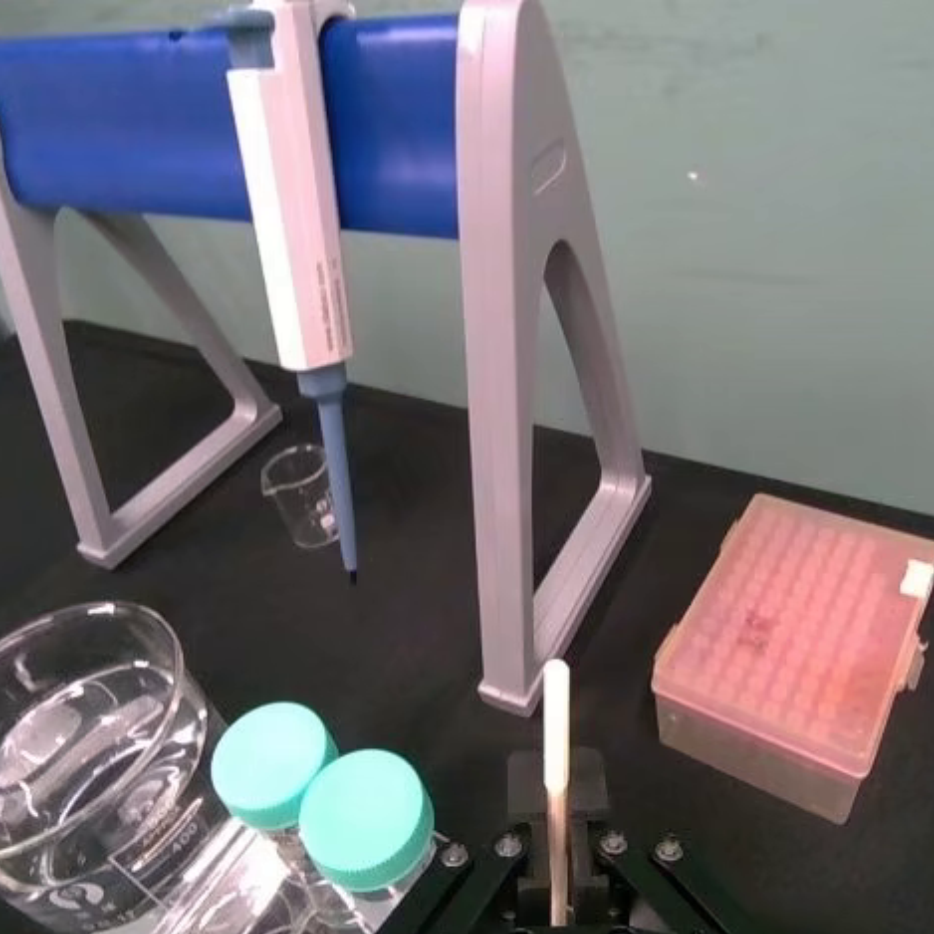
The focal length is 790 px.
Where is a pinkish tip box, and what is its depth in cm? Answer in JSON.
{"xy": [785, 666], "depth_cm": 30.4}
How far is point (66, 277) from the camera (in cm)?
127.9
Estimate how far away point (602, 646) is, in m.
0.386
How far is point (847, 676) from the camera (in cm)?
29.8
